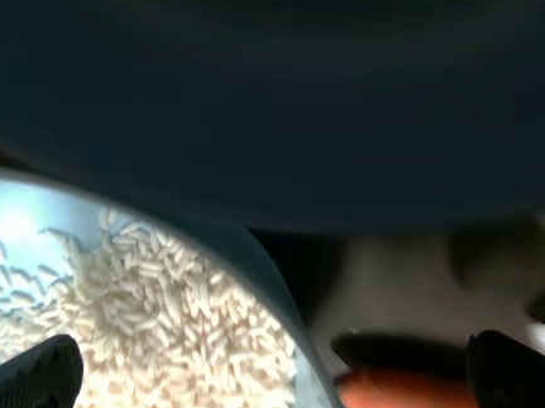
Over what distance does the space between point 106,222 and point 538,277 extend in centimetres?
11.4

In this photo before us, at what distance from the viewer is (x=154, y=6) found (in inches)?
3.29

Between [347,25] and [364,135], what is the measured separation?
3.0cm

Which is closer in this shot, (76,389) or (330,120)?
(330,120)

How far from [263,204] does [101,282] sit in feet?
0.23

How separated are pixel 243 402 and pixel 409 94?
8.2cm

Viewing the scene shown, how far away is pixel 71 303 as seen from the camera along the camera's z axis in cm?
10.9

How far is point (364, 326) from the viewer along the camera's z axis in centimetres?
11.6

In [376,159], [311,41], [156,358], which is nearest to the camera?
[376,159]

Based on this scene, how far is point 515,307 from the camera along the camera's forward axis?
0.11 m

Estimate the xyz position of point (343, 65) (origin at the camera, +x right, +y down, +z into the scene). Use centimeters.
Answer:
(1.4, -2.7, 8.0)

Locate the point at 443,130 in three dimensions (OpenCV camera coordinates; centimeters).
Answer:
(2.7, -1.2, 6.5)

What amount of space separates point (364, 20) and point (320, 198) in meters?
0.05

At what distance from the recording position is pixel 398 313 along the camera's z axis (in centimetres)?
11.4

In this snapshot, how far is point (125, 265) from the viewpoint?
4.14 inches

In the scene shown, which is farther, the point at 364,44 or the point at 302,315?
the point at 302,315

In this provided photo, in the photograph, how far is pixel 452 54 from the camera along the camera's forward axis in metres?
0.08

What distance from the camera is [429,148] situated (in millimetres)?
62

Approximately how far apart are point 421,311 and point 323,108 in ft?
0.23

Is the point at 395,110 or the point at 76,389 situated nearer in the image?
the point at 395,110

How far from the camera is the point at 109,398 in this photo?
0.352 feet

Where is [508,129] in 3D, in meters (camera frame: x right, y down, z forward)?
(0.035, -0.011, 0.061)

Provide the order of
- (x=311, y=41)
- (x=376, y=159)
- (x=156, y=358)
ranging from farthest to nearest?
(x=156, y=358), (x=311, y=41), (x=376, y=159)
